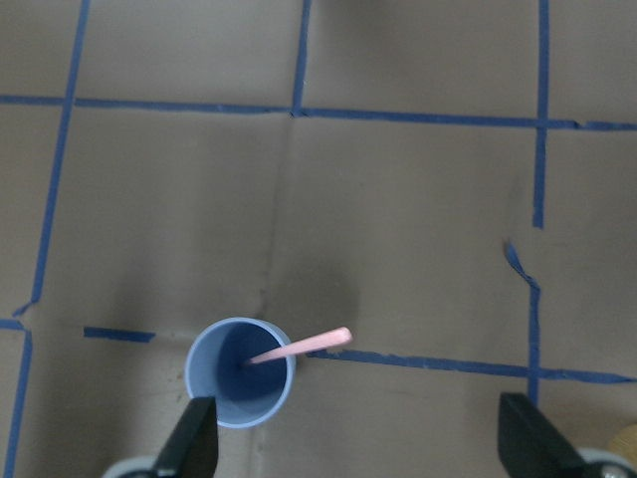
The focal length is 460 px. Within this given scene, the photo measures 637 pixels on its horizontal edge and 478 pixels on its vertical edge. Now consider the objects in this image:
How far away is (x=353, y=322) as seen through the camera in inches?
17.21

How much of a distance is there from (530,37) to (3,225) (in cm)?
57.4

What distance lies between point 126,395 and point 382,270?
27.6 centimetres

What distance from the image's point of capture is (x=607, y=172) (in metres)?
0.437

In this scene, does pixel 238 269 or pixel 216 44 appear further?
pixel 216 44

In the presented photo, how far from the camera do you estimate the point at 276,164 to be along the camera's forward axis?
464mm

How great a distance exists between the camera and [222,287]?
0.452 metres

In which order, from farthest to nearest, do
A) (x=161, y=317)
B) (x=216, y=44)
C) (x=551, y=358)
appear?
(x=216, y=44), (x=161, y=317), (x=551, y=358)

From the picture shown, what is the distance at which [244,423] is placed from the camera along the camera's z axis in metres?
0.329

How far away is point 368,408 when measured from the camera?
42.6 cm

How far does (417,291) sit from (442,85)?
0.207 meters

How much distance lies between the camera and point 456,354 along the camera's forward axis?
42.6 cm

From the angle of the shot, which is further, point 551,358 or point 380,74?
point 380,74

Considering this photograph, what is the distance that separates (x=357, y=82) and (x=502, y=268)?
23.3 cm

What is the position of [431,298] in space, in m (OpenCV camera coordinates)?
(0.101, 0.059, 0.434)

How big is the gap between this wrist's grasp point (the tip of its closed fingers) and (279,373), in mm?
286

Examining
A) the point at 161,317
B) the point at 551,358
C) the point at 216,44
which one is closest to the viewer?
the point at 551,358

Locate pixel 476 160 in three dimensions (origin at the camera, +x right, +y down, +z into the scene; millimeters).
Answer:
(148, -73, 448)

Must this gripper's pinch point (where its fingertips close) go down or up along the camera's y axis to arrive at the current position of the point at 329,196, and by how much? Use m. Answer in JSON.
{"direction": "up", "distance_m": 0.099}

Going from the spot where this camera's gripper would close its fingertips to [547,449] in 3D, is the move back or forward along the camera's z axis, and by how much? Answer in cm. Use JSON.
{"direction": "back", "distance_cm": 4.6}

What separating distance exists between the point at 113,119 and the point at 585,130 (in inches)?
18.77

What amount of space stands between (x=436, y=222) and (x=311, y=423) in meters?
0.224

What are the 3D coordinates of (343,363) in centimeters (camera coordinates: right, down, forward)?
(1.8, 12.0, 43.3)

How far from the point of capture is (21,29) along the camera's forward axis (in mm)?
508

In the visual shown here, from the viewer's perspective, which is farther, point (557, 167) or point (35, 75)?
point (35, 75)

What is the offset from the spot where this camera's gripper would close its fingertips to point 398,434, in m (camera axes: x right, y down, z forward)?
(0.057, 0.122, 0.262)

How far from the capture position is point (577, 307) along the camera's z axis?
423mm
